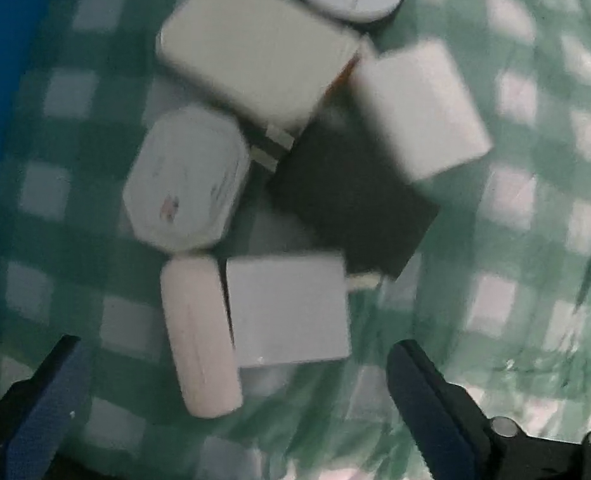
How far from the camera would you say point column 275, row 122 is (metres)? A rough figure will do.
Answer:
0.17 m
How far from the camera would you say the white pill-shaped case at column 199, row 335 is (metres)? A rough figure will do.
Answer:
0.15 m
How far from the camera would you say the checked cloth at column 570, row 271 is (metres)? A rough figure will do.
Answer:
0.19 m
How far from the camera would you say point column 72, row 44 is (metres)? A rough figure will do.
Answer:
0.19 m
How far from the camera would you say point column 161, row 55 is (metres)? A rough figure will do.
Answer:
0.17 m
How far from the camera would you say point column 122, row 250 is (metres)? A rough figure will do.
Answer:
0.19 m
